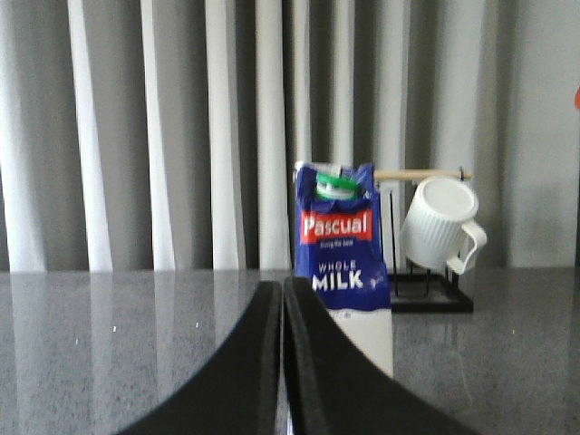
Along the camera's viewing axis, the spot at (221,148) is 0.76 m out.
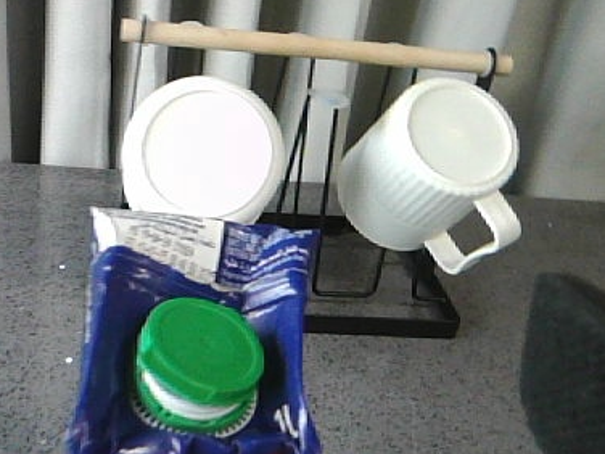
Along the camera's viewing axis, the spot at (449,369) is 0.51 m out.
